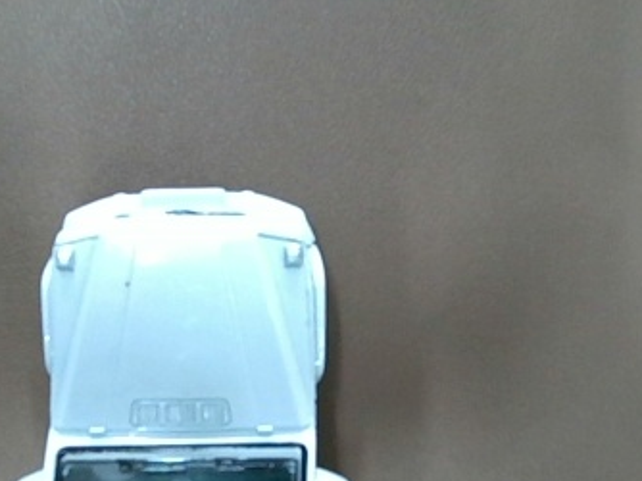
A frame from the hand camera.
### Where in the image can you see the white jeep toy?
179,372

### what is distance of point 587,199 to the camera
161 millimeters from the camera.

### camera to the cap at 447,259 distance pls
I don't see the cap anywhere in the frame.

